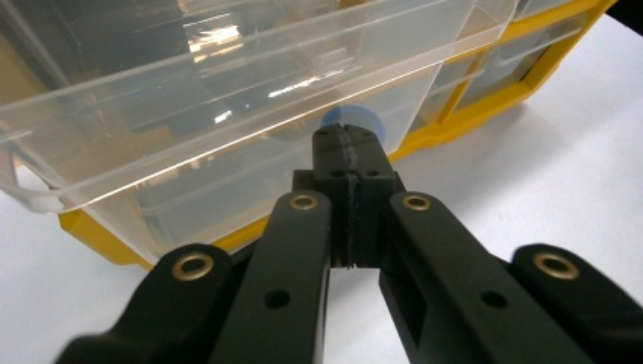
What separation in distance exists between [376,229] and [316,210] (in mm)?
24

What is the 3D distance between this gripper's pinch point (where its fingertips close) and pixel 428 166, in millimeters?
215

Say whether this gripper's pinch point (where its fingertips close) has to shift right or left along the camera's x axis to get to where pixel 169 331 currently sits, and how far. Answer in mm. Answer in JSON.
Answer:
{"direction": "left", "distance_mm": 28}

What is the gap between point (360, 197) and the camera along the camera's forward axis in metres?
0.093

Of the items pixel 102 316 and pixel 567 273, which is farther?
pixel 102 316

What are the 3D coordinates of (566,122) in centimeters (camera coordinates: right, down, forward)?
(26.4, -6.5, 35.2)

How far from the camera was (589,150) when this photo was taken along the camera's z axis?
13.13 inches

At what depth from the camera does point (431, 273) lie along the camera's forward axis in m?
0.062

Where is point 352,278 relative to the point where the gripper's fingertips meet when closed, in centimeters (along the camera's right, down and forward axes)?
(1.8, 7.5, 13.4)

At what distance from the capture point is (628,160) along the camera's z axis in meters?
0.333

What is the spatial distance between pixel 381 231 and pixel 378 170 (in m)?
0.017

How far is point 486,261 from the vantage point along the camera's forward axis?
6.3 centimetres

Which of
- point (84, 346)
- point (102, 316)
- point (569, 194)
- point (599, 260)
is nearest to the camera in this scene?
point (84, 346)

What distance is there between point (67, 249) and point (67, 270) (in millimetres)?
16

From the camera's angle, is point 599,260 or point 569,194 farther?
point 569,194

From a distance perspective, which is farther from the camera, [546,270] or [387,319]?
[387,319]

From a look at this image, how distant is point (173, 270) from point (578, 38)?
0.361 m

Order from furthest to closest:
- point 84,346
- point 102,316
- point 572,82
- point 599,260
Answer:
point 572,82, point 599,260, point 102,316, point 84,346

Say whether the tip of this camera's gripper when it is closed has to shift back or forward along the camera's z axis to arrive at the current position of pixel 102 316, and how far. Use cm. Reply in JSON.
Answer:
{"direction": "forward", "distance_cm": 10.3}

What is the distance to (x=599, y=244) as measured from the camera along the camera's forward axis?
277mm

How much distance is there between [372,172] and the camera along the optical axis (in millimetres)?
96

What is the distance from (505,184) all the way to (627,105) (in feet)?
0.715

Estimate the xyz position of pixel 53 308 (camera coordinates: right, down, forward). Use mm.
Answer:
(-172, 81, 210)

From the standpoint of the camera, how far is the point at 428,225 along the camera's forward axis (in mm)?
75

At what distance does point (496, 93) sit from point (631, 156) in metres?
0.157

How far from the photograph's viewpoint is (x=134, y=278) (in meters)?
0.225

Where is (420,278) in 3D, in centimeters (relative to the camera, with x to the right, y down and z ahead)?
(2.0, 1.9, 6.6)
